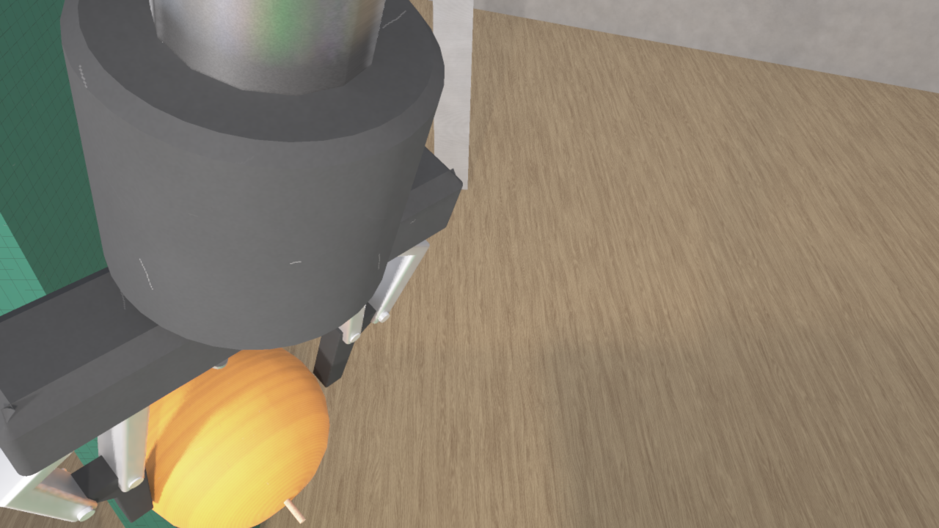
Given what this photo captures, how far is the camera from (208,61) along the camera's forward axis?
11.4 centimetres

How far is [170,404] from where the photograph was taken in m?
0.247

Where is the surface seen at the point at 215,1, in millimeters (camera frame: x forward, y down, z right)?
(105, -39, -38)

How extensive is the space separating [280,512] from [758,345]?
1.246 metres

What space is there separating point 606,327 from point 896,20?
190.1 cm

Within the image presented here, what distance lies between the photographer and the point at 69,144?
2.312 feet

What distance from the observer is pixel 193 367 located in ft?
0.565

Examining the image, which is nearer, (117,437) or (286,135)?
(286,135)

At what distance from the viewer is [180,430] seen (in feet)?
0.796

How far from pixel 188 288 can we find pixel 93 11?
2.05 inches

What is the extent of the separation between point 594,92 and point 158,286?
2762 millimetres

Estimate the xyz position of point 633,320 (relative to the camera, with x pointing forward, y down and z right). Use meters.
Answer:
(1.891, 0.151, 0.441)

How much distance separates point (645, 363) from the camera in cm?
178.5

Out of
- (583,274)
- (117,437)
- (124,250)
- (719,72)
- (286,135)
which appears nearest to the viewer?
(286,135)

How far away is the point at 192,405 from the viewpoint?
0.804ft

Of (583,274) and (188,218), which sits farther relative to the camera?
(583,274)

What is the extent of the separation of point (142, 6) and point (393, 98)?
1.80 inches

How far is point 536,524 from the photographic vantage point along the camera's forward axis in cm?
146.5

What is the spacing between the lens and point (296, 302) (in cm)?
14.6

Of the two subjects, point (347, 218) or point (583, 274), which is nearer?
point (347, 218)

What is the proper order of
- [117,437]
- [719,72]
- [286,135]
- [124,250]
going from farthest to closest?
[719,72] → [117,437] → [124,250] → [286,135]

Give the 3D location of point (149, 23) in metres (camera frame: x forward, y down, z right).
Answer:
(0.119, -0.041, -0.054)

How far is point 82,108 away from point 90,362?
0.058 metres
